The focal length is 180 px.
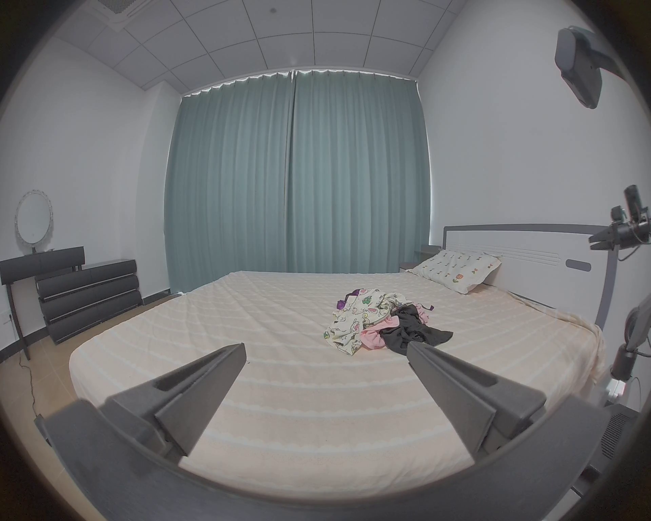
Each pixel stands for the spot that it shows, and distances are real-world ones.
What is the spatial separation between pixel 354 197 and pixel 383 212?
35.8cm

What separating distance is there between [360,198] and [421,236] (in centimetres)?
84.1

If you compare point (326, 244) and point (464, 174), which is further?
point (326, 244)

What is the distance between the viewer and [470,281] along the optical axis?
0.901m

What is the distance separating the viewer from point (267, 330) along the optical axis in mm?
573

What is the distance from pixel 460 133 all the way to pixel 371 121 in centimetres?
100.2

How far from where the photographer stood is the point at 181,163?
66.50 inches

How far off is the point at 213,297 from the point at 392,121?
2.460 meters

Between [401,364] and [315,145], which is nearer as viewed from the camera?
[401,364]

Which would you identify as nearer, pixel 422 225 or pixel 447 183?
pixel 447 183

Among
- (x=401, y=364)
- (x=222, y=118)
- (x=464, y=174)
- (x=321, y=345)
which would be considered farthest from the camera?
(x=222, y=118)

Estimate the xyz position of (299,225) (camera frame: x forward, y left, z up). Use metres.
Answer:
(1.828, 0.266, 0.370)

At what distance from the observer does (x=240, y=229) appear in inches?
71.73

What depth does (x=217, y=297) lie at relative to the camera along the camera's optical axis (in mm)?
852

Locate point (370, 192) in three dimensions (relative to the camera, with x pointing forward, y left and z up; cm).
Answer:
(179.3, -49.2, 72.9)

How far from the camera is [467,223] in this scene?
1.220m

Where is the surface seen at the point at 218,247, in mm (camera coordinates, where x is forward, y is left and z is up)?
(1849, 1231, 151)

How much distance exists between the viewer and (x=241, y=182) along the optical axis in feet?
5.741

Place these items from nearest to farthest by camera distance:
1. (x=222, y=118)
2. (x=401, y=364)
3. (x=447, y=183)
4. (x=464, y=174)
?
(x=401, y=364)
(x=464, y=174)
(x=447, y=183)
(x=222, y=118)

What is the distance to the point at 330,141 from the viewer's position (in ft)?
5.604

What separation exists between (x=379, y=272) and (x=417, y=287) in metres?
0.837

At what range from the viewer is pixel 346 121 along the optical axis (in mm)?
1673

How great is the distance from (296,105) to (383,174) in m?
1.315
